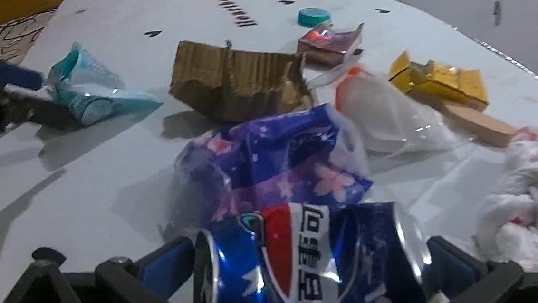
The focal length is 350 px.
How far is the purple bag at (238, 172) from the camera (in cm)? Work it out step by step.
True size ≈ 12.1 cm
Edge pixels: (170, 186), (364, 149)
Size in pixels = √((364 − 170)² + (186 − 149)²) = 197 px
Depth = focal length × true size ÷ size in pixels = 350 × 12.1 ÷ 197 = 21.5 cm
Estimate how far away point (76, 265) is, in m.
0.161
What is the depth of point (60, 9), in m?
0.578
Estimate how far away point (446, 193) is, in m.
0.239
